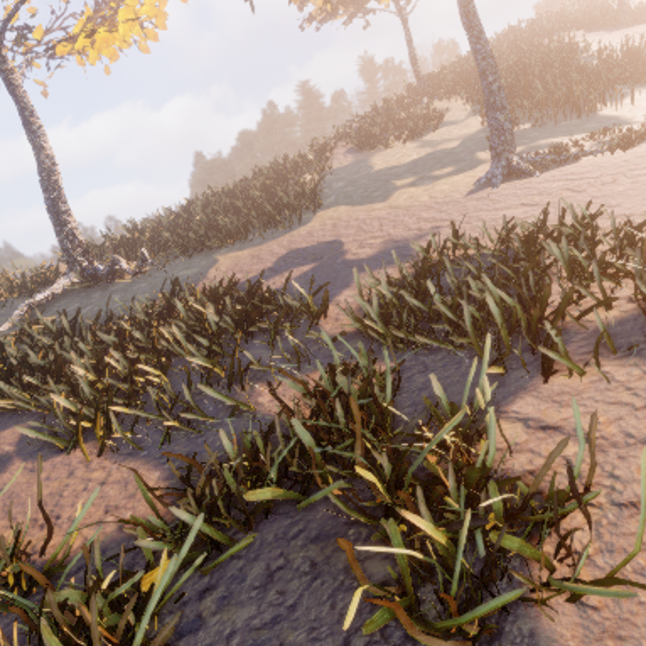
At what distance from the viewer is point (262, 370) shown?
29.6 feet

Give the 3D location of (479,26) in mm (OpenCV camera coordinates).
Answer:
(4953, -9290, 16519)

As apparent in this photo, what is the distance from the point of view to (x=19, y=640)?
515 centimetres

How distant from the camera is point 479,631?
3540 millimetres

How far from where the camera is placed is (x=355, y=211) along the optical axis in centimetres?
1865

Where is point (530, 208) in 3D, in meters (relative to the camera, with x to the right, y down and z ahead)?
(5.29, -2.91, 13.27)

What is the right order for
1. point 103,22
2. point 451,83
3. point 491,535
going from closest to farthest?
point 491,535 < point 103,22 < point 451,83

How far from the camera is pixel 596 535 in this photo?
410cm

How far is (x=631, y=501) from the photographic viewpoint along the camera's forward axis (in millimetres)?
4283

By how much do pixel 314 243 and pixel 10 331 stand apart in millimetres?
9358

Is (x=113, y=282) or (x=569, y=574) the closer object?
(x=569, y=574)

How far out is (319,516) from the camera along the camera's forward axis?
5.33m

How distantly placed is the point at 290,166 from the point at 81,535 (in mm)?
24827

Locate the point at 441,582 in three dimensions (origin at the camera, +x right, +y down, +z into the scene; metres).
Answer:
(0.89, 1.92, 3.94)

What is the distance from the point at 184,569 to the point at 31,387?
7.43m

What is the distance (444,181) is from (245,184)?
10.9m

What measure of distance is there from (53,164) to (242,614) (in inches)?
744

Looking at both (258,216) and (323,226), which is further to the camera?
(258,216)

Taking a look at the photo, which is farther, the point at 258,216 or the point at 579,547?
the point at 258,216

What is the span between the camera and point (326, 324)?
10251 mm

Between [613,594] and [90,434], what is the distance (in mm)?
8032

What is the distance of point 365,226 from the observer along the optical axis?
54.2 feet

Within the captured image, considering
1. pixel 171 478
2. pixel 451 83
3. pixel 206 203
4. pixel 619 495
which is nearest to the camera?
pixel 619 495
